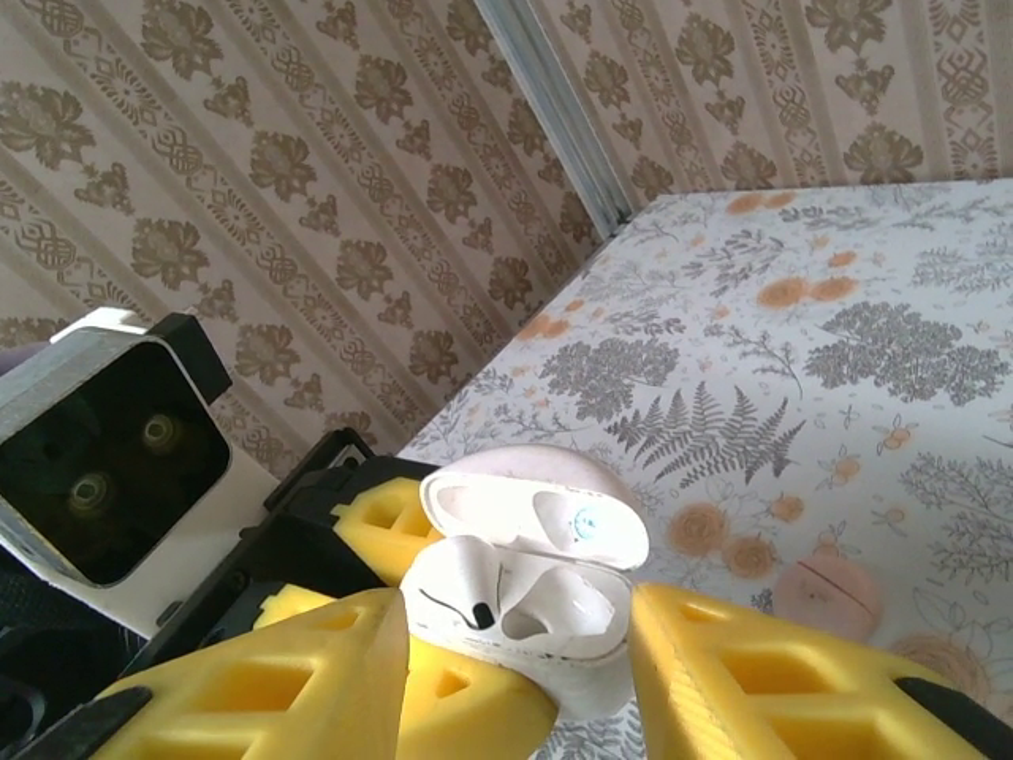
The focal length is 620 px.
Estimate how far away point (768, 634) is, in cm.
7.3
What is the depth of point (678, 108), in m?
0.676
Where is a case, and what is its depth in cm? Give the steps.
Position in the image: (523, 589)
Endpoints: (514, 669), (538, 447)
Span in the image = √((538 - 514)² + (669 - 447)²) = 223 px
Real span ≈ 4.0 cm
Depth = focal length · real span / span in the image = 620 · 4.0 / 223 = 11.1 cm
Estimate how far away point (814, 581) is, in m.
0.316
